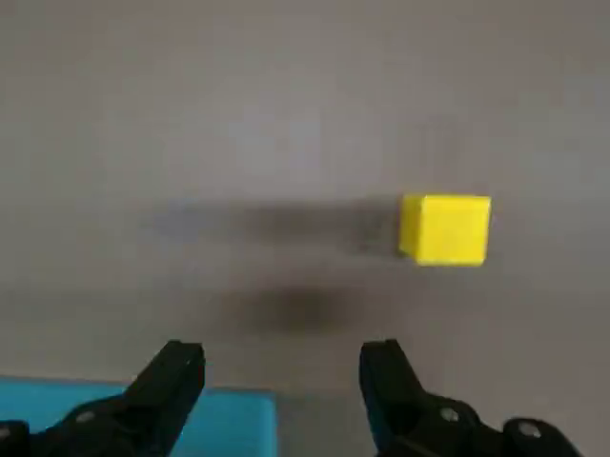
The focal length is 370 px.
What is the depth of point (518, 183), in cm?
31.0
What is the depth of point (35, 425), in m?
0.251
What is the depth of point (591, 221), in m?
0.317
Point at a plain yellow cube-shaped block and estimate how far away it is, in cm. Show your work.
Location: (443, 228)
Endpoints: (400, 230), (488, 230)
Size in pixels = 488 - 400 = 88 px
Real size: about 6.5 cm
Depth = focal length * real size / size in pixels = 370 * 6.5 / 88 = 27.3 cm
